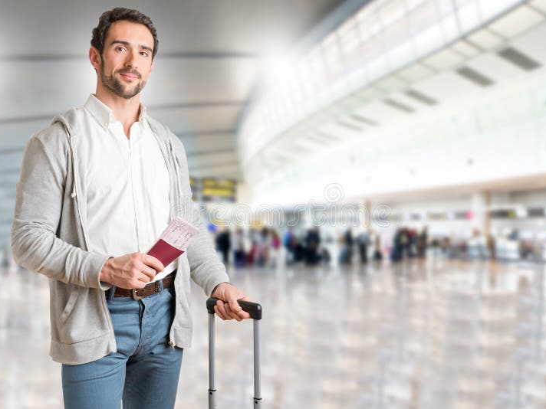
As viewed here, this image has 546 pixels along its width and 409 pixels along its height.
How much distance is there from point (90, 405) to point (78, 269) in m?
0.54

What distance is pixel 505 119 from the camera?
23.6m

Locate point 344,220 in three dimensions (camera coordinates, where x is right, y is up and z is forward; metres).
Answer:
(5.34, -1.23, 39.73)

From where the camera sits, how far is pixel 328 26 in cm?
1496

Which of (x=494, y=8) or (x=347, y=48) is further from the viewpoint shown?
(x=347, y=48)

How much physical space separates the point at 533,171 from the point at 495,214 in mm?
8145

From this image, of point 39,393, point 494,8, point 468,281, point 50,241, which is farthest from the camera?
point 468,281

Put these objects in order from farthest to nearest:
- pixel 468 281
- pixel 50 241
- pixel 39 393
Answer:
pixel 468 281 > pixel 39 393 > pixel 50 241

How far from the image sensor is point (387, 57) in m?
17.2

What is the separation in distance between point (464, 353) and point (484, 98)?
66.2ft

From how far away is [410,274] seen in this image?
19492mm

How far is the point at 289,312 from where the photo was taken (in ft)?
34.9

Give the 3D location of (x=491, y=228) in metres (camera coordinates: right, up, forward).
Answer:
(12.51, -1.39, 30.42)

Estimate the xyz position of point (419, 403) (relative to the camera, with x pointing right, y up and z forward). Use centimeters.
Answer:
(140, -191, 510)

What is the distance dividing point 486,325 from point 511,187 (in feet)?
68.4

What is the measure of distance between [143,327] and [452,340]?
663 centimetres

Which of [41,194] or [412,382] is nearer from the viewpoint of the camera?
[41,194]

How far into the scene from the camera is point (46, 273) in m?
1.90

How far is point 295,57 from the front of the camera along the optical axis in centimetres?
1742

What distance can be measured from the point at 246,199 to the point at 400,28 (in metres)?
19.3

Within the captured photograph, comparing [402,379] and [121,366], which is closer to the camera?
[121,366]

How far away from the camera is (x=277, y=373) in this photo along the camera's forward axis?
242 inches

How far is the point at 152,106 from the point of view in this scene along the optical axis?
20305mm
